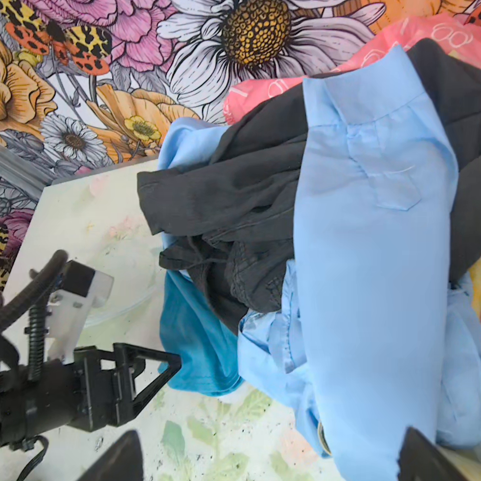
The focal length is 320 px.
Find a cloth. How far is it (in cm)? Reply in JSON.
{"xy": [198, 337], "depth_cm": 41.5}
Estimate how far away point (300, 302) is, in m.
0.212
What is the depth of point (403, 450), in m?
0.090
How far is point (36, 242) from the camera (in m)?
0.680
